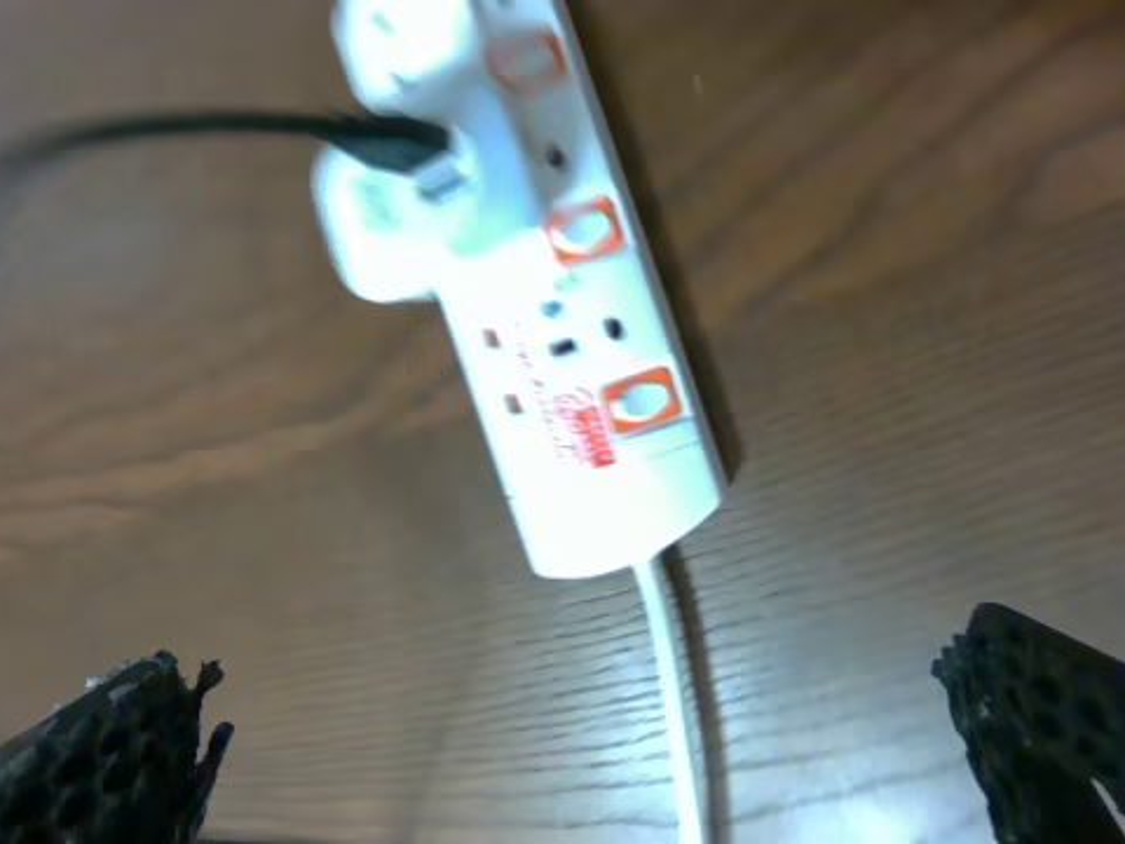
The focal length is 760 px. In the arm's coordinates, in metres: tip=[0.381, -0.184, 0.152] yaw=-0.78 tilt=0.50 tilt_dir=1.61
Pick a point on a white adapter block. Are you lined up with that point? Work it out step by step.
White adapter block: at (498, 233)
Spot straight below the gripper: (738, 483)
Error right in the picture ≈ -0.058 m
Error up in the picture ≈ 0.074 m
Picture right, in the arm's axes = (cos(yaw), sin(yaw)) = (cos(-0.78), sin(-0.78)) = (0.711, -0.703)
Picture up, in the arm's axes = (-sin(yaw), cos(yaw)) = (0.703, 0.711)
Move = error right × picture right + error up × picture up = -0.058 × (0.711, -0.703) + 0.074 × (0.703, 0.711) = (0.011, 0.093) m
Target = tip + move = (0.381, -0.184) + (0.011, 0.093) = (0.392, -0.091) m
Distance to move = √(0.011² + 0.093²) = 0.094 m
Lined up (within 0.02 m)? 0.094 ≥ 0.02, so no
